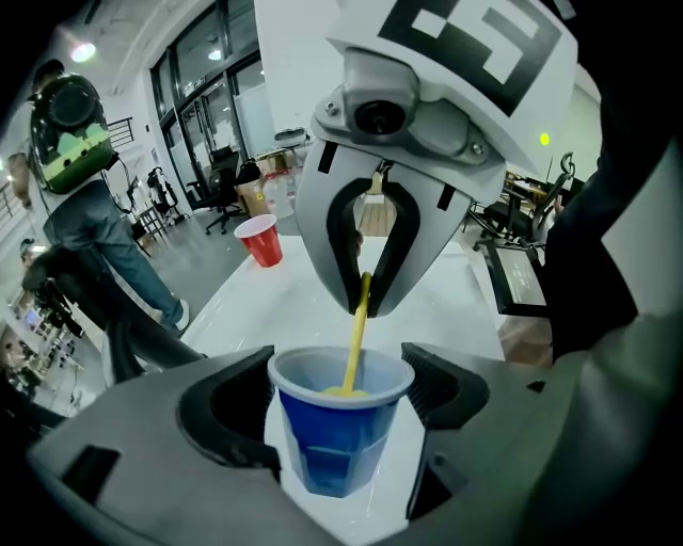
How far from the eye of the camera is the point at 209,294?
1087mm

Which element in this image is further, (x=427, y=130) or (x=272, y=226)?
(x=272, y=226)

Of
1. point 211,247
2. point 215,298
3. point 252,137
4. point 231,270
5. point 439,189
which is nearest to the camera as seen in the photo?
point 439,189

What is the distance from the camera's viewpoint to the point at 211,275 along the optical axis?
124.7 centimetres

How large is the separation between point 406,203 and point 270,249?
23.9cm

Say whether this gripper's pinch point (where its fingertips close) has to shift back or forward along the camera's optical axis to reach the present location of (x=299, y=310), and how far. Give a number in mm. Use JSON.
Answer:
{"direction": "forward", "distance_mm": 118}

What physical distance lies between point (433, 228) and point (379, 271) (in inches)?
1.95

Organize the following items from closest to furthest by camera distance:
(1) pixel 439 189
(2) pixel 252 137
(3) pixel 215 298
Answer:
(1) pixel 439 189
(3) pixel 215 298
(2) pixel 252 137

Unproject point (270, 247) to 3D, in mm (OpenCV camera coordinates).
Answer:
(-120, -39, 271)

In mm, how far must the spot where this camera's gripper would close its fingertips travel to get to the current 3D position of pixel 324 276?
53

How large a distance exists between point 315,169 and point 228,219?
2572 mm

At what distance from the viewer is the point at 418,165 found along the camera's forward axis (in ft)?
0.272

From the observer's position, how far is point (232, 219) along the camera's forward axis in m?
2.071

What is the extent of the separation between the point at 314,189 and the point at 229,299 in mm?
235

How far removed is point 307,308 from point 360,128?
21.6cm

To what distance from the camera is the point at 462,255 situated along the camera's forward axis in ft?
0.833

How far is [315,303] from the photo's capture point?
0.237 metres

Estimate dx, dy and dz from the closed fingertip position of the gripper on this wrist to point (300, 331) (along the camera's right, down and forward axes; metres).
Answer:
(-0.060, 0.029, 0.097)

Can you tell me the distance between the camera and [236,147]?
220.2 cm

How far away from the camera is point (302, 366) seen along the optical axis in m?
0.082

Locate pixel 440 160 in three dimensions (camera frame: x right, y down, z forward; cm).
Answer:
(6.0, -6.5, 7.6)

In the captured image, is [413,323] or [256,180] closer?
[413,323]

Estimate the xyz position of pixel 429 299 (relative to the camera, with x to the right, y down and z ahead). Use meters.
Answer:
(0.131, 0.042, 0.213)

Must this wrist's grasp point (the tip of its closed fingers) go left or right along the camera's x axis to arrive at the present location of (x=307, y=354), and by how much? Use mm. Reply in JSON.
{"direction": "left", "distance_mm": 26}

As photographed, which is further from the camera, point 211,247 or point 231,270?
point 211,247

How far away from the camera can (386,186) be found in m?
0.097

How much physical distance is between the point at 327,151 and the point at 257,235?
0.197 m
